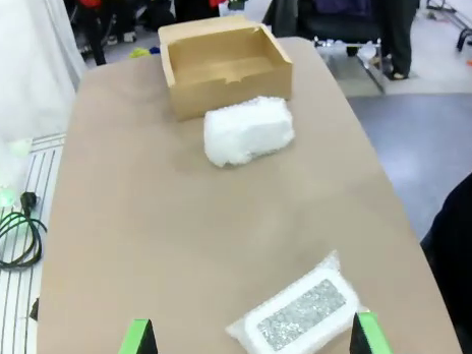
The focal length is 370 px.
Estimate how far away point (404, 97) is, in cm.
217.3
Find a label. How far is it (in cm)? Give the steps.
Location: (296, 320)
Opposite edges: (293, 301), (311, 328)
Apparent span = sqrt((311 - 293)**2 + (328 - 301)**2) = 32 px
Actual span ~ 3.9 cm
Depth = focal length * actual span / apparent span = 370 * 3.9 / 32 = 45.1 cm
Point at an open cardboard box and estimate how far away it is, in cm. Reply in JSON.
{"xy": [224, 65], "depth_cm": 81.7}
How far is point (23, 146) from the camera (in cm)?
87.0
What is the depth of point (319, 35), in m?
1.920
